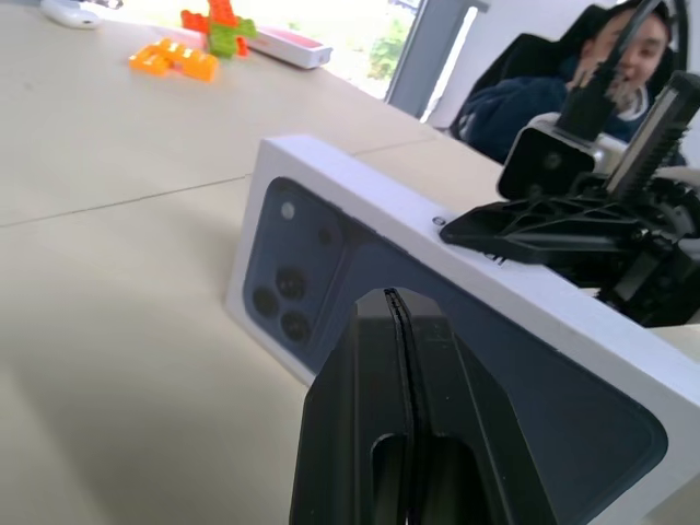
How far into the scene is the point at (x=335, y=258), counting from the camera, in millimetres?
=> 165 mm
For this image, is the point at (x=334, y=176) less than 80 mm away from the camera?
=> no
Find the distance between the point at (x=513, y=336) and the camera. (in millimetres)
=> 134 mm
For this image, determine the depth of the point at (x=586, y=277). (in millimetres)
=> 158 mm
Given the point at (x=471, y=113) and the point at (x=549, y=178), return the one closer to the camera.
=> the point at (x=549, y=178)
